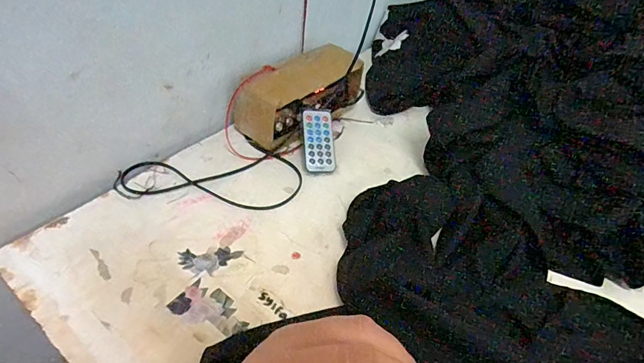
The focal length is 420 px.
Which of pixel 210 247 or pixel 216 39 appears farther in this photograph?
pixel 216 39

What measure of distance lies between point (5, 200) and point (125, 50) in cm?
18.5

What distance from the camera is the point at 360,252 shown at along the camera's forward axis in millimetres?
444

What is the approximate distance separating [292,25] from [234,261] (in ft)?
1.121

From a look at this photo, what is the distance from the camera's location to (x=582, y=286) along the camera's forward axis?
45.4cm

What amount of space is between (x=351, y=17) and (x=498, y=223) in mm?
403

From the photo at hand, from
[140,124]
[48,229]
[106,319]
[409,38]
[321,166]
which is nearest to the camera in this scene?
[106,319]

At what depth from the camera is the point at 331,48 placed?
59.7cm

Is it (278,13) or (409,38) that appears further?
(409,38)

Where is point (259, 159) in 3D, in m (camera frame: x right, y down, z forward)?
(-0.080, -0.028, 0.533)

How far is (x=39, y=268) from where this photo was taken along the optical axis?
1.296 ft

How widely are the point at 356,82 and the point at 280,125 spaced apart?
14.3 cm

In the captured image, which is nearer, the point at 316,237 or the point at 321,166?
the point at 316,237

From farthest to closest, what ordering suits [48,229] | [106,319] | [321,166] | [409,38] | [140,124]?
[409,38], [321,166], [140,124], [48,229], [106,319]

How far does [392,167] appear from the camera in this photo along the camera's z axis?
558mm

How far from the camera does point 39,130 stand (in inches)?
15.53

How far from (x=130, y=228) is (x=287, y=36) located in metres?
0.330

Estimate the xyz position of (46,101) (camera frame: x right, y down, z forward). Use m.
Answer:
(-0.254, -0.074, 0.386)

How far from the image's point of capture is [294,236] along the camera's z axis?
0.459 meters

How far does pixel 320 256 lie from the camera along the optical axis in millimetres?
446

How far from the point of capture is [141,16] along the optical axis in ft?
1.377

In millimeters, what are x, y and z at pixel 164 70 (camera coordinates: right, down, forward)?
(-175, -123, 464)

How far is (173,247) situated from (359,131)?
306 millimetres
